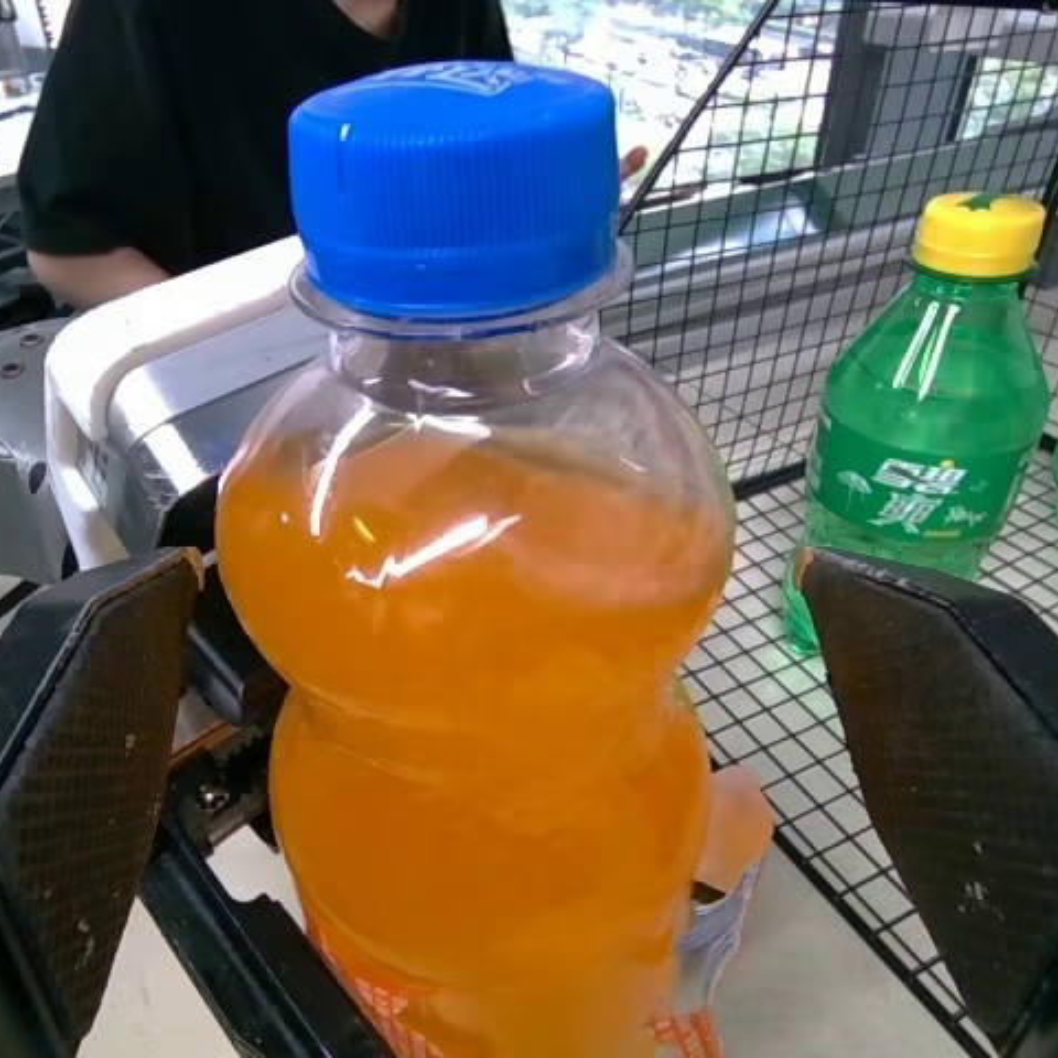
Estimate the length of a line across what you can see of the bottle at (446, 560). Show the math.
Actual span ≈ 5.3 cm
Opposite edges: (221, 560), (730, 560)
Span in pixels = 730 − 221 = 509 px
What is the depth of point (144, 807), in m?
0.083
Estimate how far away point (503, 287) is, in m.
0.068
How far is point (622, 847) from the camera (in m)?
0.106
